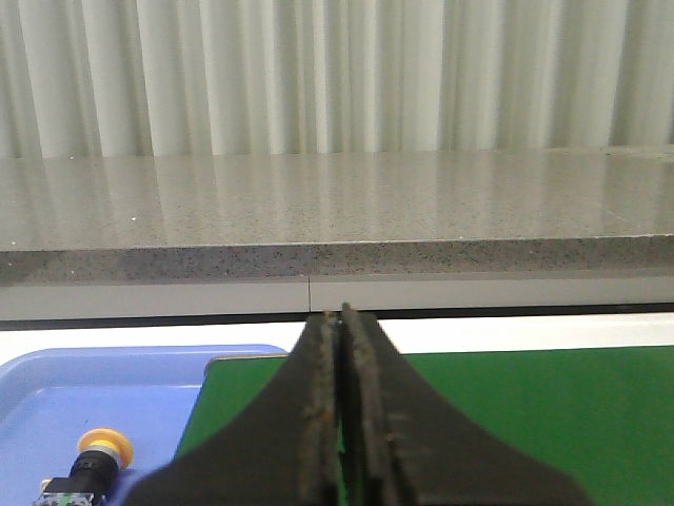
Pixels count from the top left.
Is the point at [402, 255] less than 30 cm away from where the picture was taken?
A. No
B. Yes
A.

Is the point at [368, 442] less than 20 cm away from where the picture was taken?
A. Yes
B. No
A.

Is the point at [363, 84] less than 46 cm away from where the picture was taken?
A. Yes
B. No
B.

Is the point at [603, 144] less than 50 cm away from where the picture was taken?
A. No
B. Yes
A.

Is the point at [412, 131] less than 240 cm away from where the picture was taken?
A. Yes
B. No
A.

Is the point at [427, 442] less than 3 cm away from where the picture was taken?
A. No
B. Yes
A.

